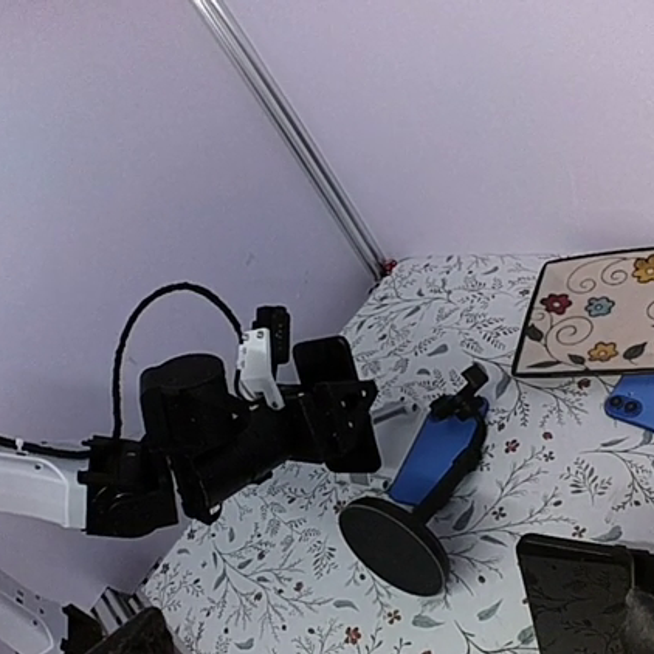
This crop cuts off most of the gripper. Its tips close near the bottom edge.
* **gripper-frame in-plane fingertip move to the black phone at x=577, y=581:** 10.7 cm right; 14.2 cm down.
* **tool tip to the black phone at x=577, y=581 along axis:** 13.5 cm.
